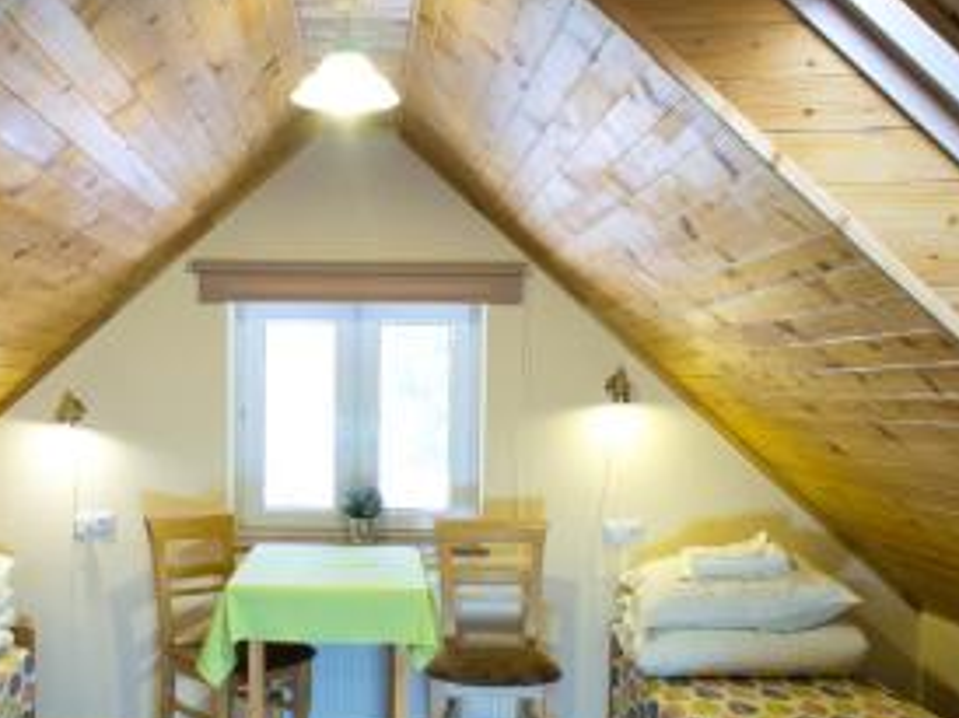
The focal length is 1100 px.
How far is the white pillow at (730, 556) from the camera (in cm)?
378.3
